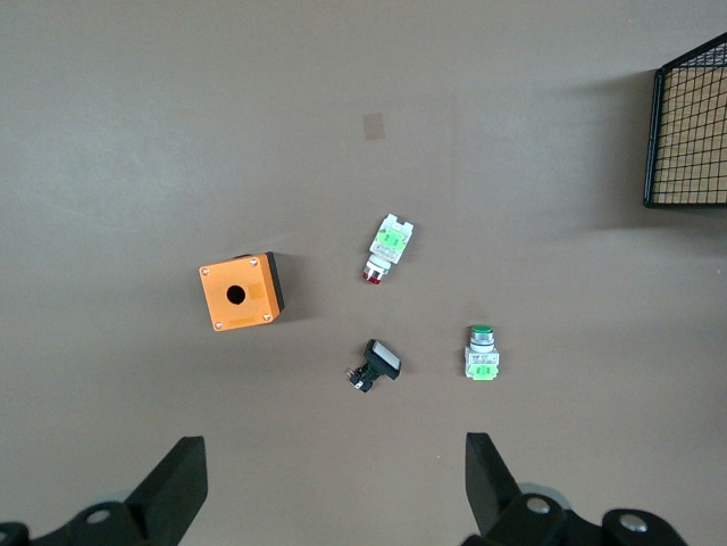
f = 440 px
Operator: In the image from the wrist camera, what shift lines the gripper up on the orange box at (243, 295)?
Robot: 13.5 centimeters left / 1.1 centimeters up
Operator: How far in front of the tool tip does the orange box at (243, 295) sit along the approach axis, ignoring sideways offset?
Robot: 35.4 centimeters
